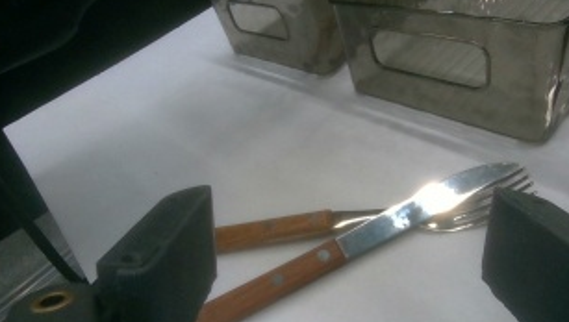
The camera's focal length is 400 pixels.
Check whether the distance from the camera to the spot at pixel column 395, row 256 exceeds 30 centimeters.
No.
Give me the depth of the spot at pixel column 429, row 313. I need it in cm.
17.9 centimeters or so.
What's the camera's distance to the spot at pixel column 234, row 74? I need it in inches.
Maybe 16.3 inches.
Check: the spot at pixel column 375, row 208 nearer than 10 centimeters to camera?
No.
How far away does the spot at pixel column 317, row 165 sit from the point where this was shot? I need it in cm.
The spot at pixel column 317, row 165 sits about 27.7 centimeters away.
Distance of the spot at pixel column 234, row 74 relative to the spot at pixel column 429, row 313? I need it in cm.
They're about 30.6 centimeters apart.
